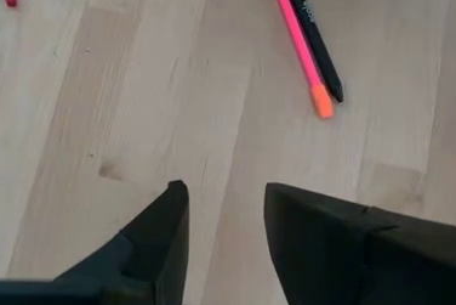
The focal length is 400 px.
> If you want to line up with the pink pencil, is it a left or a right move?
Right
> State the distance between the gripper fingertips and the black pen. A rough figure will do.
25 centimetres
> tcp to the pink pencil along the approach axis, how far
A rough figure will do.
19 centimetres
